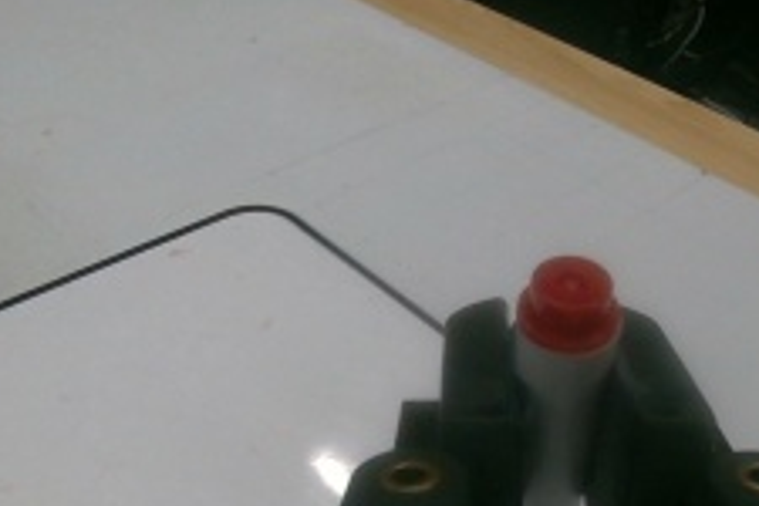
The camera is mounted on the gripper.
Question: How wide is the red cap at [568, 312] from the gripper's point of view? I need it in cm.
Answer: approx. 1.1 centimeters

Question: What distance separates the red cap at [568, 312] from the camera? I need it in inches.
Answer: approx. 3.2 inches

